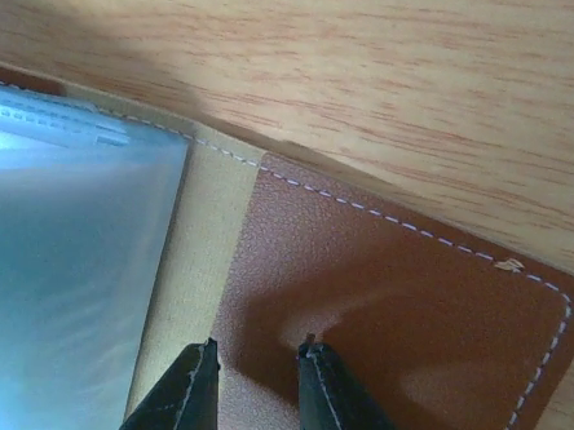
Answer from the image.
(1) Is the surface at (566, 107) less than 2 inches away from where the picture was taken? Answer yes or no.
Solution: no
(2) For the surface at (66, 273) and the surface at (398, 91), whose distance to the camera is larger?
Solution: surface at (66, 273)
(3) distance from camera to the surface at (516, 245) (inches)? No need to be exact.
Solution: 3
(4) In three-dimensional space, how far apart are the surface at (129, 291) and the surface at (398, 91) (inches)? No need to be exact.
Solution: 3
